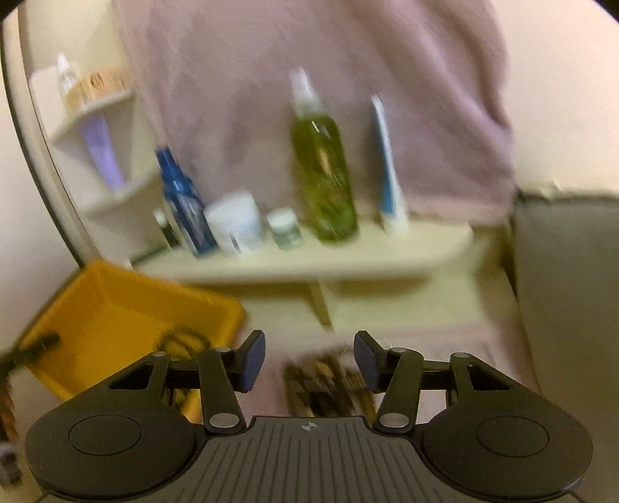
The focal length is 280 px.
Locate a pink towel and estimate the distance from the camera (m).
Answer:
(310,58), 0.229 m

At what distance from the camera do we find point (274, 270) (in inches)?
12.09

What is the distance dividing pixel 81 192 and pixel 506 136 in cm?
56.9

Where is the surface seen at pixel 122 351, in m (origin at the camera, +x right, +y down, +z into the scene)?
(-0.263, 0.121, 0.338)

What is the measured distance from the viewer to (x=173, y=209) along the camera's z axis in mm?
331

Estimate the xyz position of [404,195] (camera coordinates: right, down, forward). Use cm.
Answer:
(10.7, -7.8, 29.9)

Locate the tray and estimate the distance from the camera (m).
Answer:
[116,306], 0.392 m

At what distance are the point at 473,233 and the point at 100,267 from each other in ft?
1.765

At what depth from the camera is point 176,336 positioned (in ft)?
1.202

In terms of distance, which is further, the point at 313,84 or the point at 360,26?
the point at 313,84

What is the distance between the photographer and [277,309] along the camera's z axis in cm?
40.3

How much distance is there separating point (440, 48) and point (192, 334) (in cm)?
45.2

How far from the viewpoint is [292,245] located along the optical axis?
13.07 inches

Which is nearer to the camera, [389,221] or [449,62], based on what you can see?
[449,62]

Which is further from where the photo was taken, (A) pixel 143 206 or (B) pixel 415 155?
(A) pixel 143 206

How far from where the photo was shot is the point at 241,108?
0.279 m

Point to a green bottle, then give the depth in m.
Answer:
[325, 170], 0.265 m

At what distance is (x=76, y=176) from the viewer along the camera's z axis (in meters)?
0.321

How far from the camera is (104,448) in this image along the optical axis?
0.038 metres

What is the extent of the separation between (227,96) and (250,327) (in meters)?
0.297
